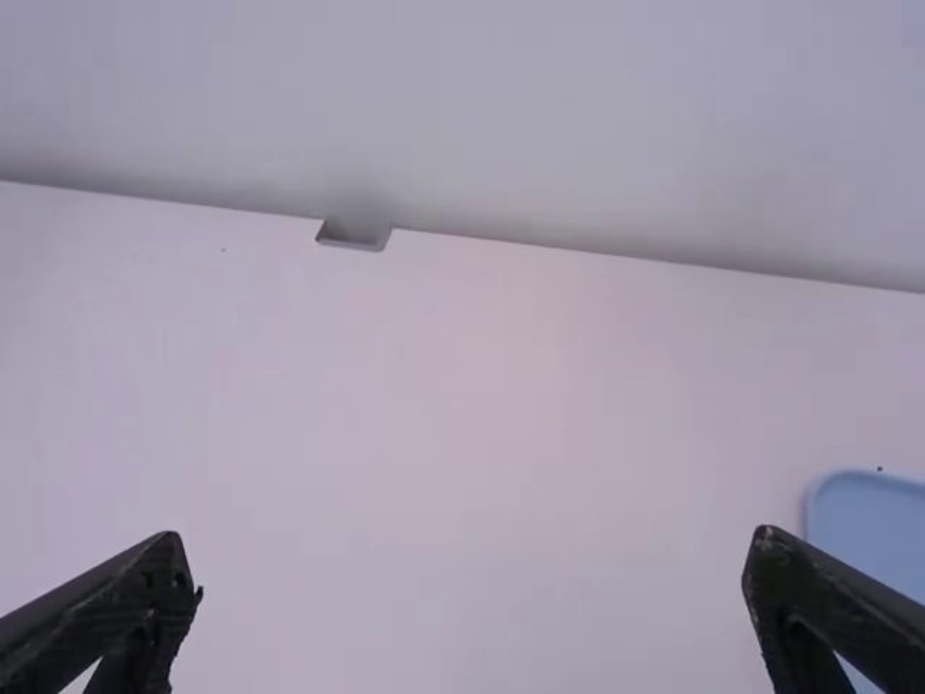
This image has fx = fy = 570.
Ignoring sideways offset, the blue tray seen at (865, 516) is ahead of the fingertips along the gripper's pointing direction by 0.195 m.
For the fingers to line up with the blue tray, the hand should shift 0.242 m right.
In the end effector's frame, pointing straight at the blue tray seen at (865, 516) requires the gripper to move down.
